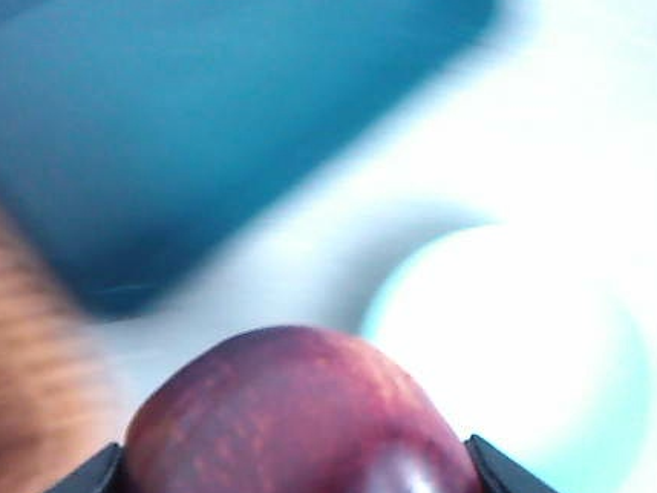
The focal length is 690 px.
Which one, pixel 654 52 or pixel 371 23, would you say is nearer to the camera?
pixel 371 23

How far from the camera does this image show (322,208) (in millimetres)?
328

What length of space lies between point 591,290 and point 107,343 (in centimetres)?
22.8

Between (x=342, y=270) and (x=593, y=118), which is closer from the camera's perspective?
(x=342, y=270)

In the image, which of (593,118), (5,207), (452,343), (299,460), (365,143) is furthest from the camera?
(593,118)

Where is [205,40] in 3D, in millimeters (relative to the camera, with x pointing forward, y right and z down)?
(339, -59, -98)

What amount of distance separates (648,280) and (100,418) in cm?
26.7

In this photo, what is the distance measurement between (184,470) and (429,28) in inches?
12.24

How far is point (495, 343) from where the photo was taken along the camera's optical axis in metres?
0.33

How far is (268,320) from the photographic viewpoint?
307 mm

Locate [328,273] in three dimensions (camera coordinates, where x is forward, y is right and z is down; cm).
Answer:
(31.9, 0.0, 1.2)

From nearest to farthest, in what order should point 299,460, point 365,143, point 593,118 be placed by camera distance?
point 299,460
point 365,143
point 593,118

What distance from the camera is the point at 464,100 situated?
36.0 cm

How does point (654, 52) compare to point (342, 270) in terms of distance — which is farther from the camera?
point (654, 52)

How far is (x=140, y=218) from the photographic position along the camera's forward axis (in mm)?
306

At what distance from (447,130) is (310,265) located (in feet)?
0.33

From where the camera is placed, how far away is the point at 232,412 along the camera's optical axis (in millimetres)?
102

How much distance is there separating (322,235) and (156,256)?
76 mm

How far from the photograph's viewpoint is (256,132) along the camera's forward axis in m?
0.33

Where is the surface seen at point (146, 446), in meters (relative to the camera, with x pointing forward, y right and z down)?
(0.106, -0.029, 0.031)

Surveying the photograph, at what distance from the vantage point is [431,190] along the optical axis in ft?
1.12

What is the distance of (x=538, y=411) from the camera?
0.32 meters

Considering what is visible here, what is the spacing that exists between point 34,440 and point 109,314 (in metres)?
0.06
